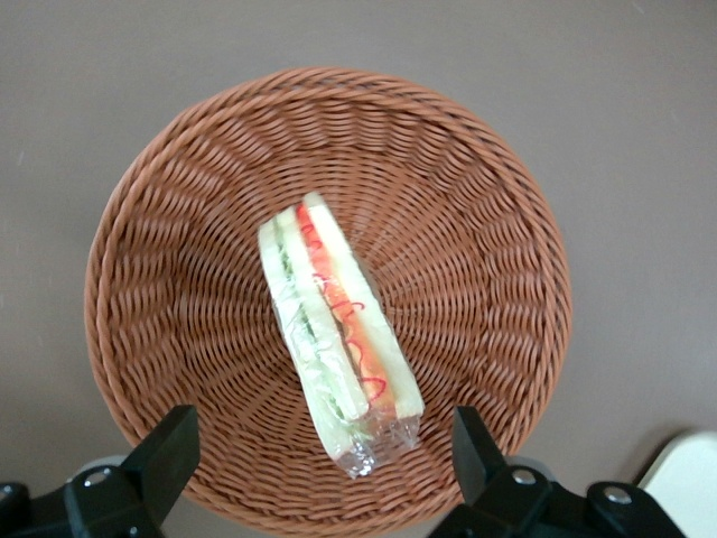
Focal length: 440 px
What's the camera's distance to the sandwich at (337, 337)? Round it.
approx. 0.22 m

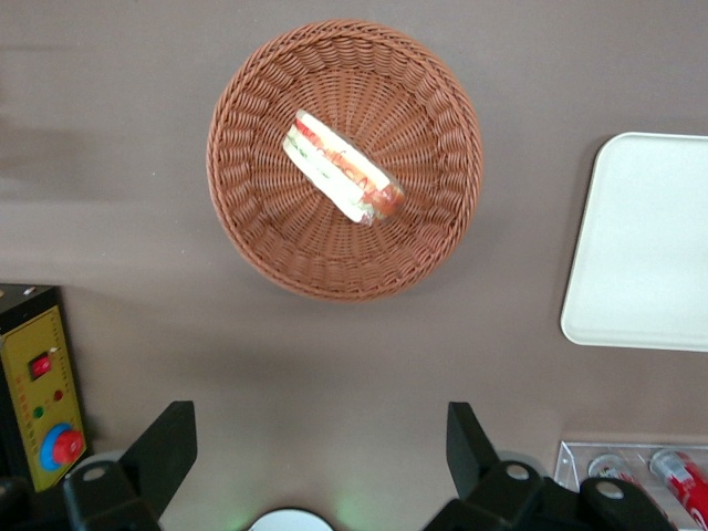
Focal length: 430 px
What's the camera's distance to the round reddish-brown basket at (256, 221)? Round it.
approx. 0.51 m

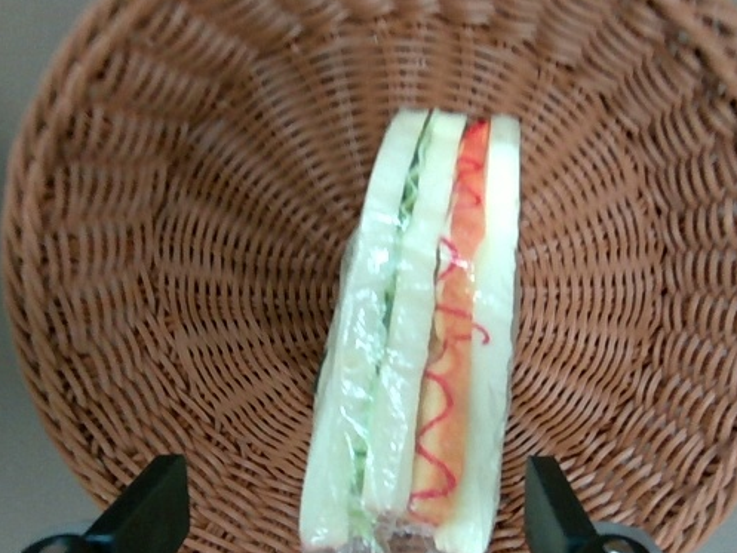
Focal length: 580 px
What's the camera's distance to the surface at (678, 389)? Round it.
approx. 0.23 m

